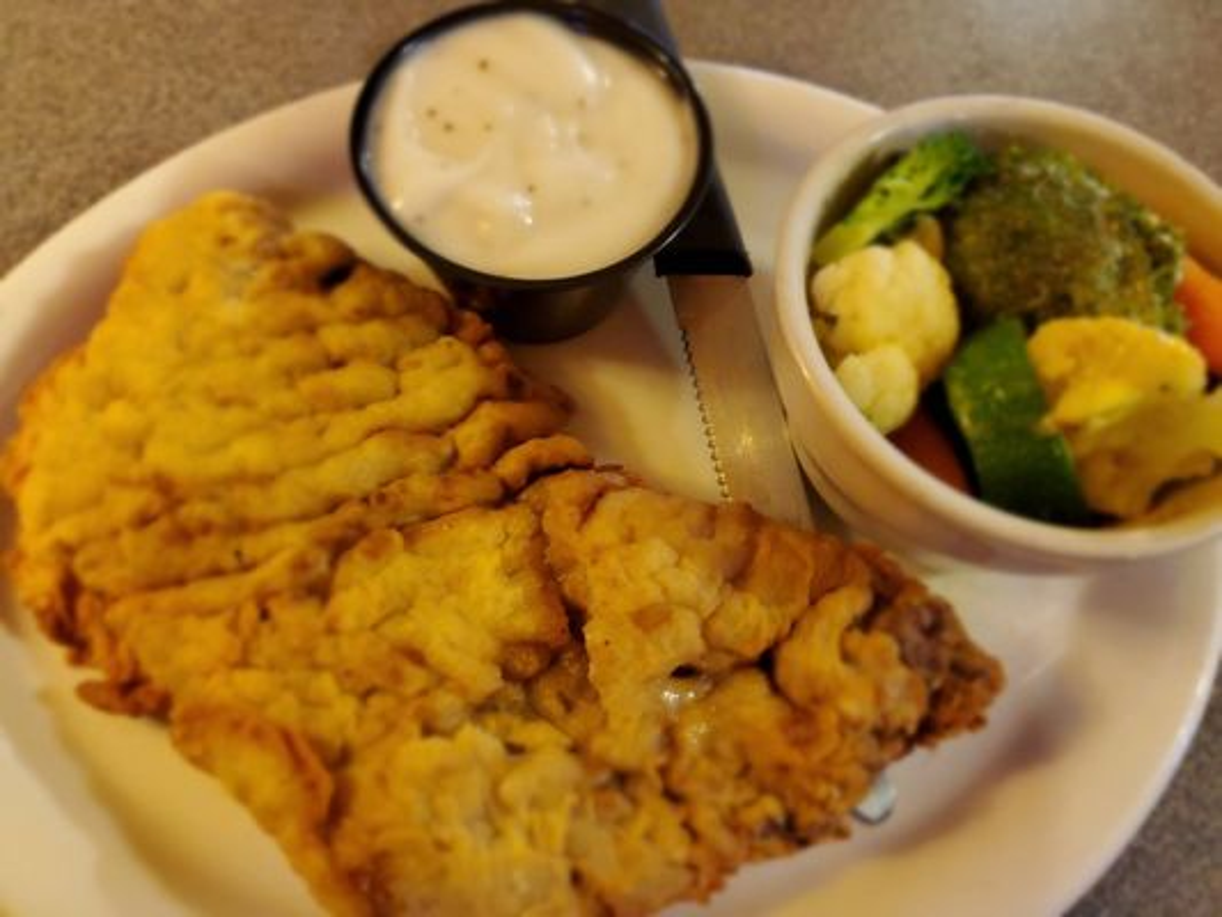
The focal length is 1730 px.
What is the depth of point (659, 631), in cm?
30.2
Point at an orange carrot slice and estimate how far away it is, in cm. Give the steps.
Pixel: (931, 448)
Endpoints: (906, 422), (968, 491)
Size in the image = sqrt((968 - 906)^2 + (491 - 422)^2) = 93 px
Actual size ≈ 1.7 cm
Distance = focal length * actual size / size in the image = 1730 * 1.7 / 93 = 31.6 cm
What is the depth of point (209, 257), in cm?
33.8
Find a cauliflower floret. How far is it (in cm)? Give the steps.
Pixel: (886, 322)
Endpoints: (881, 246), (890, 429)
Size in the image = sqrt((890 - 881)^2 + (429 - 246)^2) = 183 px
Actual size ≈ 3.3 cm
Distance = focal length * actual size / size in the image = 1730 * 3.3 / 183 = 31.2 cm
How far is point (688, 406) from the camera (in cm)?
35.6
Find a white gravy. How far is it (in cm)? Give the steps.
Pixel: (530, 147)
Endpoints: (374, 129), (695, 168)
Size in the image = sqrt((695 - 374)^2 + (168 - 129)^2) = 323 px
Actual size ≈ 6.5 cm
Distance = focal length * actual size / size in the image = 1730 * 6.5 / 323 = 34.8 cm
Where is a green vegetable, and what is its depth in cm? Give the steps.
Pixel: (1060, 246)
Endpoints: (948, 216), (1179, 276)
Size in the image = sqrt((1179 - 948)^2 + (276 - 216)^2) = 239 px
Actual size ≈ 4.3 cm
Distance = focal length * actual size / size in the image = 1730 * 4.3 / 239 = 31.1 cm
